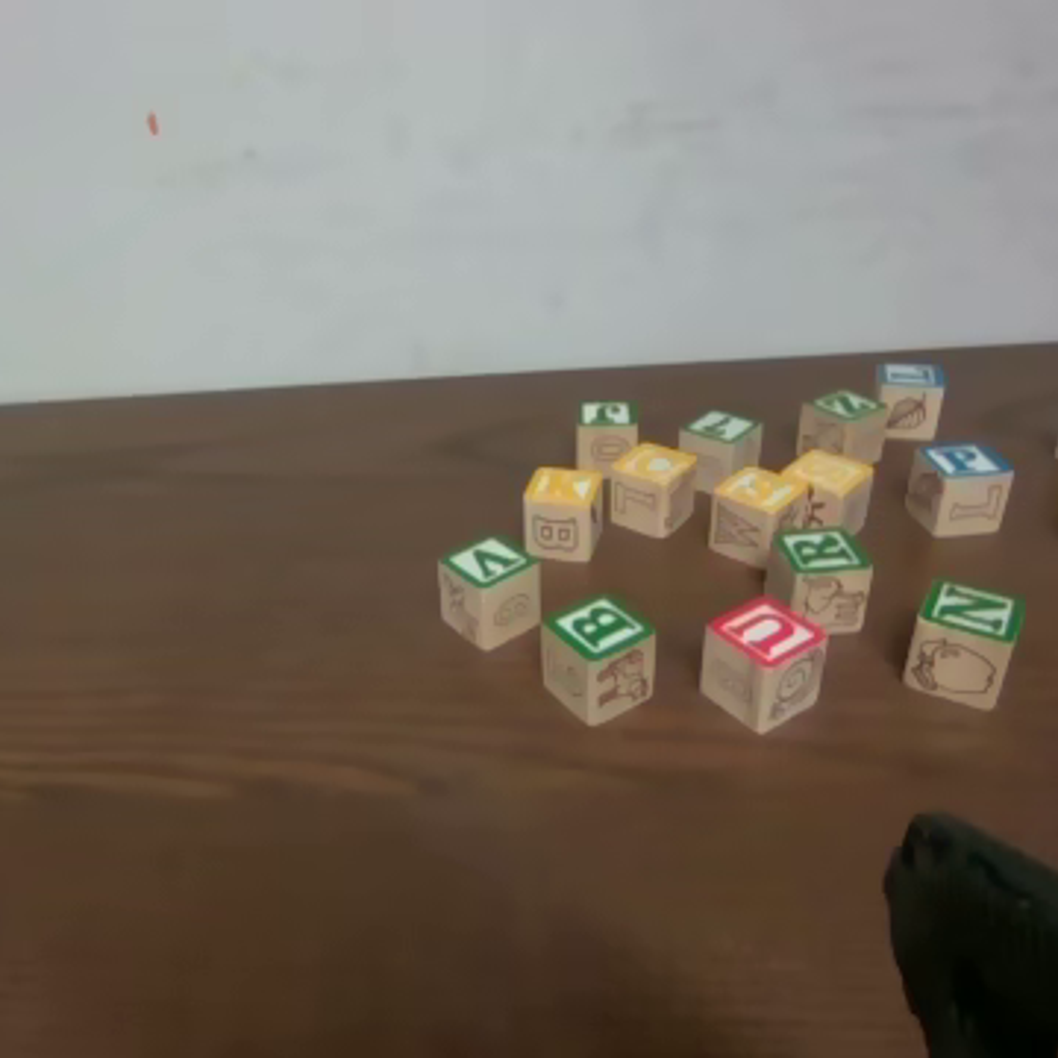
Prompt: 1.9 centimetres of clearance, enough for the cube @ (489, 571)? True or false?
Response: false

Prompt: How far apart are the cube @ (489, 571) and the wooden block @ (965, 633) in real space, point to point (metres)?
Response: 0.166

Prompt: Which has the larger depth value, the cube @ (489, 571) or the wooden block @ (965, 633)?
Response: cube

